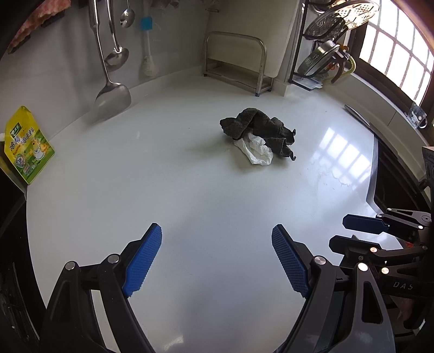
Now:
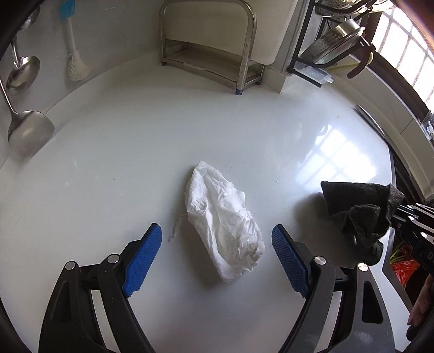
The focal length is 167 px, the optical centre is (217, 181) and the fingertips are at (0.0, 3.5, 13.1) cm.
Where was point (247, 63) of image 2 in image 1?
[262, 77]
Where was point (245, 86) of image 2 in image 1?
[261, 91]
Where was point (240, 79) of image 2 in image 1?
[258, 87]
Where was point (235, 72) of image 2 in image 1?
[254, 83]
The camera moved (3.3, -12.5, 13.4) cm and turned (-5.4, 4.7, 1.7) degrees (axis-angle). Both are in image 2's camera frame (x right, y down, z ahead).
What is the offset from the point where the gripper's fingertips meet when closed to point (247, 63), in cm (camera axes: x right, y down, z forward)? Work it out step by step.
Match in image 1: (262, 77)
Lens distortion: too large to triangulate
Depth: about 20.3 cm
Right of the camera: about 4.7 cm
Down from the camera: about -17.9 cm
Offset = (right, down, depth) - fingertips = (4.7, -17.9, 20.3) - (0.0, 3.5, 13.1) = (4.7, -21.4, 7.2) cm
Between the fingers? no
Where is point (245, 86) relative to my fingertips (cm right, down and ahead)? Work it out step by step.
Match in image 1: (261, 91)
Lens distortion: too large to triangulate
Depth: about 25.0 cm
Right of the camera: about 5.0 cm
Down from the camera: about -16.4 cm
Offset = (right, down, depth) - fingertips = (5.0, -16.4, 25.0) - (0.0, 3.5, 13.1) = (5.0, -19.9, 11.9) cm
Between the fingers? no
